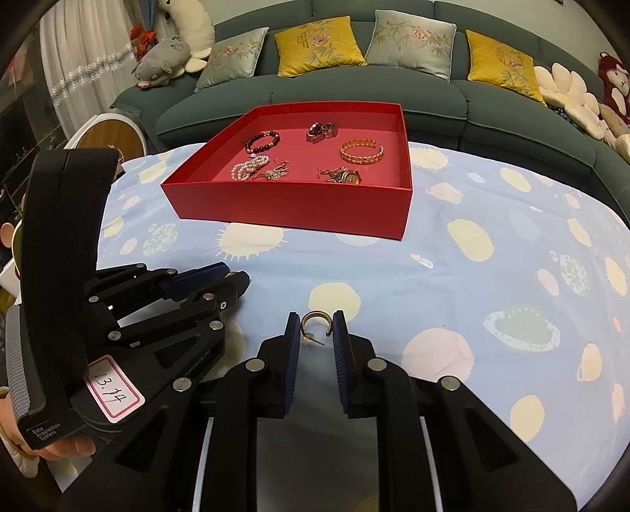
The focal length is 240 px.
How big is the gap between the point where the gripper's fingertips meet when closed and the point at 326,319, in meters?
0.025

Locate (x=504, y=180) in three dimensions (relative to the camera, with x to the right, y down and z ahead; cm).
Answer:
(24.5, -9.7, 23.2)

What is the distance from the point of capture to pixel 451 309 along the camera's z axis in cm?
14.6

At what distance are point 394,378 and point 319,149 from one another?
30.5 cm

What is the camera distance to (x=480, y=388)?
107 millimetres

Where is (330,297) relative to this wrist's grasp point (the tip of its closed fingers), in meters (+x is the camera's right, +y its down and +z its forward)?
(0.009, -0.008, 0.037)

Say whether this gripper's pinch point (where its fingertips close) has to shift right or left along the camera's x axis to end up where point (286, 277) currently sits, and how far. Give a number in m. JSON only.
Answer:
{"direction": "left", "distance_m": 0.022}

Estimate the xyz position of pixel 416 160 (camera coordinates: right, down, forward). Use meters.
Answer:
(0.126, -0.118, 0.266)

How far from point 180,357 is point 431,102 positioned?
34.65 inches

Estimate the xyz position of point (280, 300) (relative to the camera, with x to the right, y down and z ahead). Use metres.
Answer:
(-0.024, 0.032, 0.169)

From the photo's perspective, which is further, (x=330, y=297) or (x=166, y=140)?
(x=166, y=140)

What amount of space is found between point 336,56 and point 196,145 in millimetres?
894

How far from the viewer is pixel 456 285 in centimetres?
15.7

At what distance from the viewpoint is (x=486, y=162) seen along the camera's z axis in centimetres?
26.0

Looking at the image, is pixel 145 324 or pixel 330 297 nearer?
pixel 145 324

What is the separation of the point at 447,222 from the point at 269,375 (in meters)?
0.195

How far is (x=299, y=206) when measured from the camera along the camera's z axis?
7.50 inches

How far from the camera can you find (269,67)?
3.342 feet

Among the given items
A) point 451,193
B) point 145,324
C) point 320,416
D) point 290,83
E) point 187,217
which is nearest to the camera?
point 145,324

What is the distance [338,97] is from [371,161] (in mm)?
605

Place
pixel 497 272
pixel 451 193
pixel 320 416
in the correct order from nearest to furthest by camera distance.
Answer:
pixel 320 416, pixel 497 272, pixel 451 193

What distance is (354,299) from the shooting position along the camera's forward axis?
0.162 meters

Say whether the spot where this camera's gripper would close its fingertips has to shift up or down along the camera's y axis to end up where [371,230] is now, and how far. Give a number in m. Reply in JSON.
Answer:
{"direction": "up", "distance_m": 0.057}

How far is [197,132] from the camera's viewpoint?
90.8cm

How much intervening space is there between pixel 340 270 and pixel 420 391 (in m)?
0.117

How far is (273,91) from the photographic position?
0.770 meters
